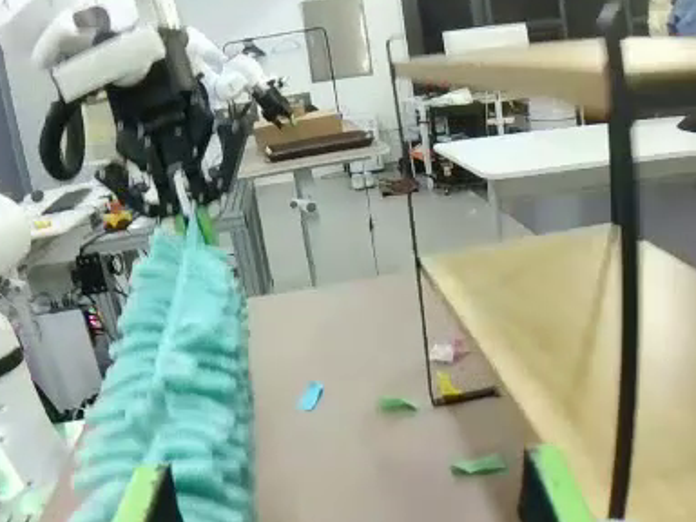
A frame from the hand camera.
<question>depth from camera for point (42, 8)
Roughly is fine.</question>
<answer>48 centimeters</answer>
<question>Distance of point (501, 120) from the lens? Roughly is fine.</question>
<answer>534 centimeters</answer>
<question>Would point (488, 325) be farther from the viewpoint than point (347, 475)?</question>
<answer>no</answer>
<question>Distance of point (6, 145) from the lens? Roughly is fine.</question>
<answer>523 centimeters</answer>
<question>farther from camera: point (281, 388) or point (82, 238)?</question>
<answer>point (82, 238)</answer>
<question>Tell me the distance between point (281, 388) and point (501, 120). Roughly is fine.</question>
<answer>499 centimeters</answer>
